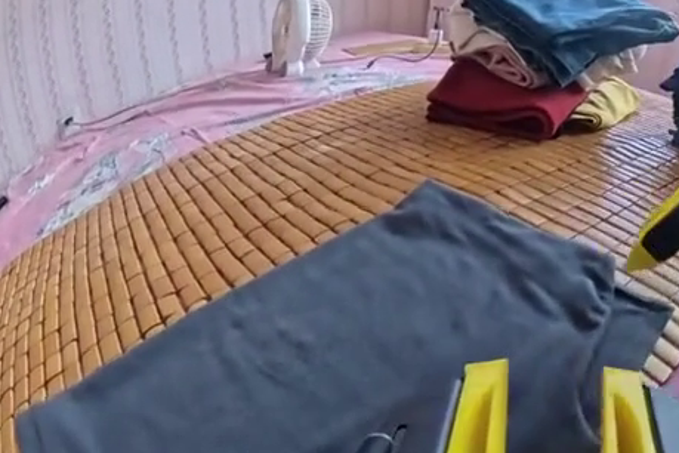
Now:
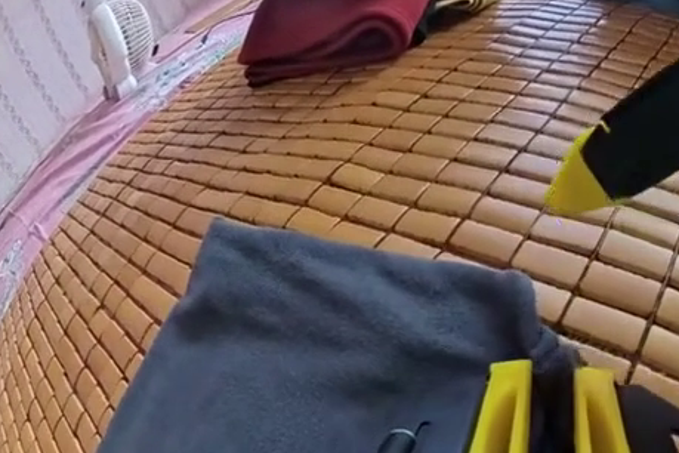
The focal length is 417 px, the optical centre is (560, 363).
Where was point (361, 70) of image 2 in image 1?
[516, 140]
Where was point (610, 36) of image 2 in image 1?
[677, 170]
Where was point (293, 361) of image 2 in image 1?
[477, 260]
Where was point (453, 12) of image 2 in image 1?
[580, 124]
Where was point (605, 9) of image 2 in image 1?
out of view
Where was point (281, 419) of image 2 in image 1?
[463, 281]
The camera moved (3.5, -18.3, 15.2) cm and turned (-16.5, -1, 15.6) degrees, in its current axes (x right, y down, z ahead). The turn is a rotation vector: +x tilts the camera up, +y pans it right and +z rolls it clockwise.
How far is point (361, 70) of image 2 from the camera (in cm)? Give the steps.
Match in image 1: (516, 140)
Lens distortion: too large to triangulate
Depth by eye ~ 37.4 cm
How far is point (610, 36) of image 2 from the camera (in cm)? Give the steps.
Match in image 1: (677, 170)
Lens distortion: too large to triangulate
Depth by eye ~ 38.2 cm
